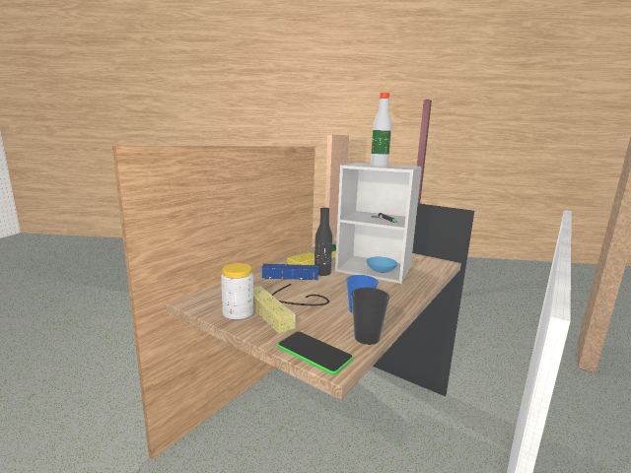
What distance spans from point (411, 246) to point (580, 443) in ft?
3.336

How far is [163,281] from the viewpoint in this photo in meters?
1.145

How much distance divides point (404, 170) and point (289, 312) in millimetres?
560

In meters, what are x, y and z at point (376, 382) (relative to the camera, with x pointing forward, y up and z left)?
(1.666, -0.689, -0.285)

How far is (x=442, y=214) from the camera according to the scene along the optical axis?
1435mm

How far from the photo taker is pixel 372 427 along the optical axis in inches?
55.44

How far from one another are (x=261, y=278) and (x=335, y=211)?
1.823 metres

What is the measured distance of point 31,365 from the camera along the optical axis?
67.44 inches

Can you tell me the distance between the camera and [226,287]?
2.897 ft

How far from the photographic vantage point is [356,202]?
4.460 feet

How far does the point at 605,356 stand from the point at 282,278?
6.337 ft

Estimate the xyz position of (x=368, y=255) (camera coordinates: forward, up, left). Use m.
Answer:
(1.391, -0.076, -0.207)

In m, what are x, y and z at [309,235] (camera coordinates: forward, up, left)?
(1.784, 0.007, 0.032)

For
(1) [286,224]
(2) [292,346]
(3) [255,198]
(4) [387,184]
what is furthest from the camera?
(1) [286,224]

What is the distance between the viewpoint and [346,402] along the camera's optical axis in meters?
1.536

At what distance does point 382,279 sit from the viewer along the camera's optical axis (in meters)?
1.201

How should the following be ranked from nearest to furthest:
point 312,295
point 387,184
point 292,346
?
point 292,346, point 312,295, point 387,184

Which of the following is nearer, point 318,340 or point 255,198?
point 318,340

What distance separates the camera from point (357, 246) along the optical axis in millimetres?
1401

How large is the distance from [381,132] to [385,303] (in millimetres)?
609

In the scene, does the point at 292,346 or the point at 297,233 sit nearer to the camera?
the point at 292,346

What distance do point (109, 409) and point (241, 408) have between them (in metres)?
0.534
